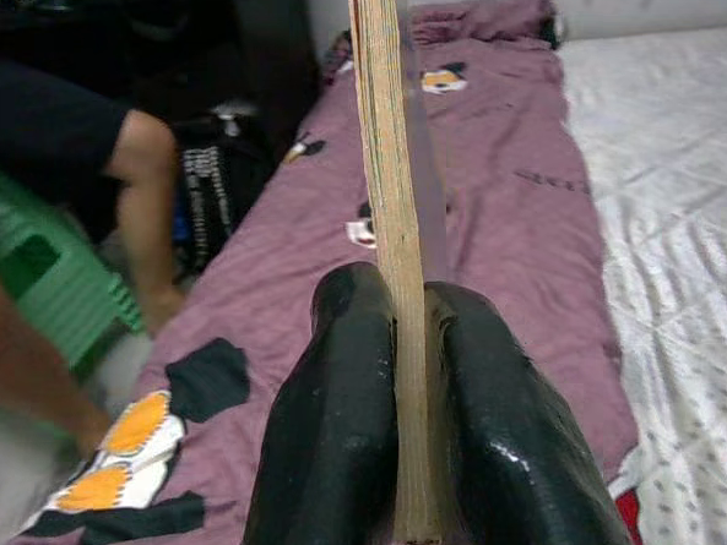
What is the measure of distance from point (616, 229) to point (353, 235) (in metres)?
0.326

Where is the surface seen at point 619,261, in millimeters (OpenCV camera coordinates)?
(292, -13, 562)

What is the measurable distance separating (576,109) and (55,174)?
925 mm

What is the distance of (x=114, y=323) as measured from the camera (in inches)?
44.25

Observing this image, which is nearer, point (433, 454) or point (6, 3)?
point (433, 454)

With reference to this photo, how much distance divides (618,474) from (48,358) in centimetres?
85.8

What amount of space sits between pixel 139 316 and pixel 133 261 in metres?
0.183

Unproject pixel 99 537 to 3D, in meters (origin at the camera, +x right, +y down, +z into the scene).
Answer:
(-0.197, 0.198, 0.378)

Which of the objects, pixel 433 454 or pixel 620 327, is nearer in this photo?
pixel 433 454

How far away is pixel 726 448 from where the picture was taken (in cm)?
38.5

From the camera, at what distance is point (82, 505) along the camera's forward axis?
0.414 meters

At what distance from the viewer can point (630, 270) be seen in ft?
1.801

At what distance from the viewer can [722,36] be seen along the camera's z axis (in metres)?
1.027

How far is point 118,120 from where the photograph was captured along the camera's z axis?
88.4cm

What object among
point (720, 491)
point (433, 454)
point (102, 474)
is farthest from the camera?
point (102, 474)

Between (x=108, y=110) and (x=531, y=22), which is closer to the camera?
(x=108, y=110)

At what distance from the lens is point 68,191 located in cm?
91.3

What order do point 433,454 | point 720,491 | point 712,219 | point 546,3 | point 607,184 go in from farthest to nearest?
point 546,3 → point 607,184 → point 712,219 → point 720,491 → point 433,454

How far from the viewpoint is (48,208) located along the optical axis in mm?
933

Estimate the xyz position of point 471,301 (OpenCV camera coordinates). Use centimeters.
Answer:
(1.7, 0.5, 8.0)

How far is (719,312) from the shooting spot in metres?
0.485

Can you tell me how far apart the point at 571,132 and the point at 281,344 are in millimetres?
601

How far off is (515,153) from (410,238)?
0.694 meters
